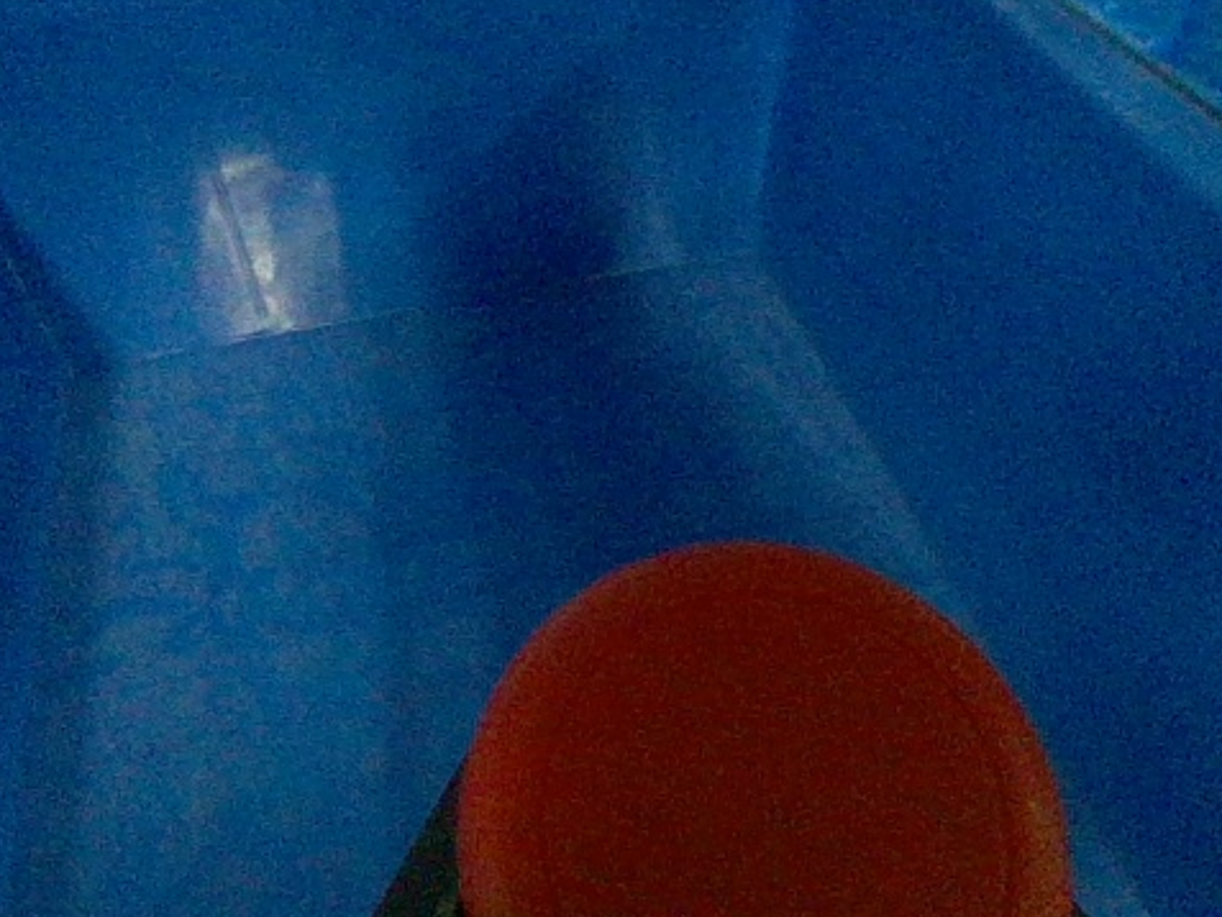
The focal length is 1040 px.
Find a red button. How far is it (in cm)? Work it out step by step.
Position in the image: (769, 826)
Opposite edges: (457, 819), (1064, 819)
Size in the image = 1064 - 457 = 607 px
Actual size ~ 4.0 cm
Distance = focal length * actual size / size in the image = 1040 * 4.0 / 607 = 6.9 cm
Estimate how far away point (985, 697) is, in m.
0.069
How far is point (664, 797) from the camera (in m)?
0.065
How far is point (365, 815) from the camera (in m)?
0.313
